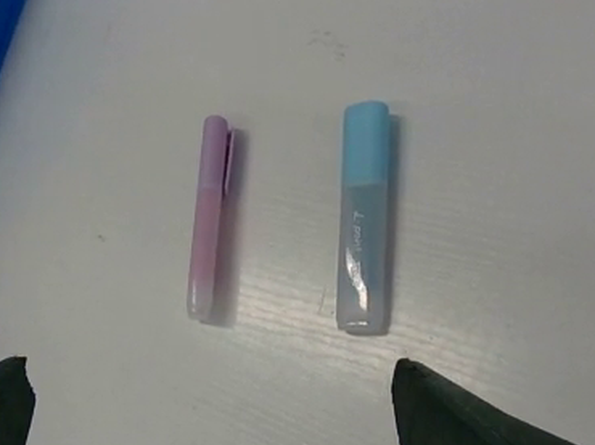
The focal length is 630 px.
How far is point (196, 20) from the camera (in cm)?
40.8
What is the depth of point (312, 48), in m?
0.361
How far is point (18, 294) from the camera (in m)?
0.435
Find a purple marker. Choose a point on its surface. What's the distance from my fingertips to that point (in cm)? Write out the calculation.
Where the fingertips would meet: at (209, 375), depth ≈ 14.9 cm
Purple marker: at (217, 137), depth ≈ 35.9 cm
Ahead = object depth - fingertip depth = 35.9 - 14.9 = 21.0 cm
Right of the fingertips ≈ -0.4 cm
Down from the fingertips ≈ -10.8 cm
Distance = √(ahead² + right² + down²) = √(21.0² + (-0.4)² + (-10.8)²) = 23.6 cm
